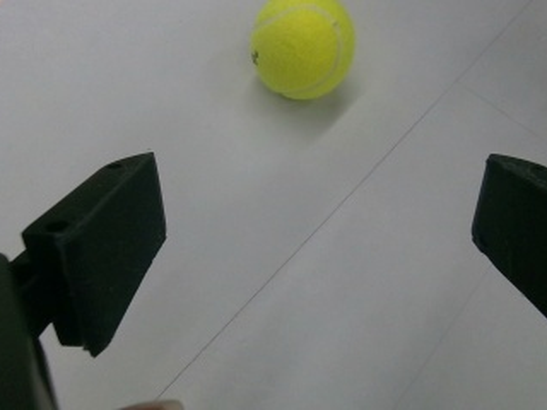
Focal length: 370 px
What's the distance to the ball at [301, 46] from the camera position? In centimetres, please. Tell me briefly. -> Its depth is about 20.8 cm.
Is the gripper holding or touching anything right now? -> No, the gripper's jaws are open with nothing between them.
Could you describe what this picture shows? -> A yellow tennis ball rests on a pale surface with thin dark seam lines, seen between the open black jaws of a gripper.
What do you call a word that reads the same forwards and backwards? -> A palindrome
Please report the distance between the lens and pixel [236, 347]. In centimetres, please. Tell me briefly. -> About 19.1 cm.
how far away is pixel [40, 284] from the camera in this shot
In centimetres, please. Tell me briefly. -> About 6.8 cm.
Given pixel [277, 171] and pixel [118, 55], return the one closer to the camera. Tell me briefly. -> Closer: pixel [277, 171]
